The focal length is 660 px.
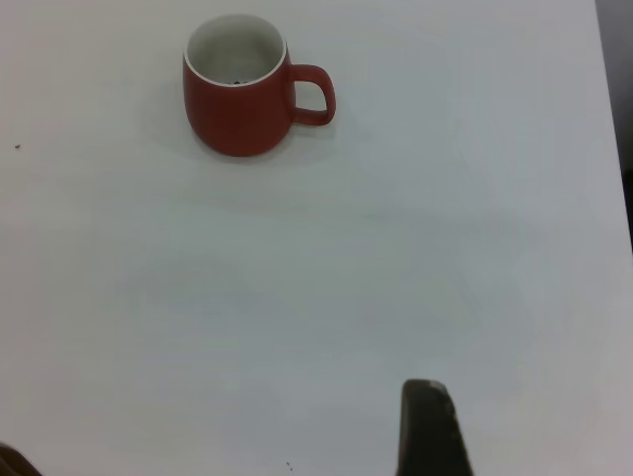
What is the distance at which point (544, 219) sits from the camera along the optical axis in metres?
0.56

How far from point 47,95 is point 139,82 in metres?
0.08

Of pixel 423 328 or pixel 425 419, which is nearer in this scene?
pixel 425 419

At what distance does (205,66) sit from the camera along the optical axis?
0.57 m

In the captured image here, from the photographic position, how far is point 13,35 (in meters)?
0.64

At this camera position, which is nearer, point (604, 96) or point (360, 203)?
point (360, 203)

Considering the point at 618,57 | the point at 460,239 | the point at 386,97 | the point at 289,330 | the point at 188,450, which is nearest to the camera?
the point at 188,450

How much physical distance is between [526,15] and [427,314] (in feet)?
1.15

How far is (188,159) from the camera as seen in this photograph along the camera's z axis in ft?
1.88

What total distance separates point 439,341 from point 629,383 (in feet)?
0.45

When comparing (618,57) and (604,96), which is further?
(618,57)

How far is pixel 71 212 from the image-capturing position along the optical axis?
1.779 feet

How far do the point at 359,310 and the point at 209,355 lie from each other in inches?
4.65

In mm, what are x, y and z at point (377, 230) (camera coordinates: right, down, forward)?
(50, -6, 544)

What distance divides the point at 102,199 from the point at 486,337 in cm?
32.7

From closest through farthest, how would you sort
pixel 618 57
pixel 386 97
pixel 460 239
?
1. pixel 460 239
2. pixel 386 97
3. pixel 618 57

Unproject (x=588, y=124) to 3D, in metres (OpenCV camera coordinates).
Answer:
(0.245, -0.102, 0.608)

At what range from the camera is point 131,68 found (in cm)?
62.4

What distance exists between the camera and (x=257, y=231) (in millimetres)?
540

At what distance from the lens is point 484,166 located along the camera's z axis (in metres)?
0.58

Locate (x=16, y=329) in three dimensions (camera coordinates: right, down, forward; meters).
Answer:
(-0.223, 0.068, 0.491)

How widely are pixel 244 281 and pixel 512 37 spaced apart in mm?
368

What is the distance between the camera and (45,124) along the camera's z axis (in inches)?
23.12
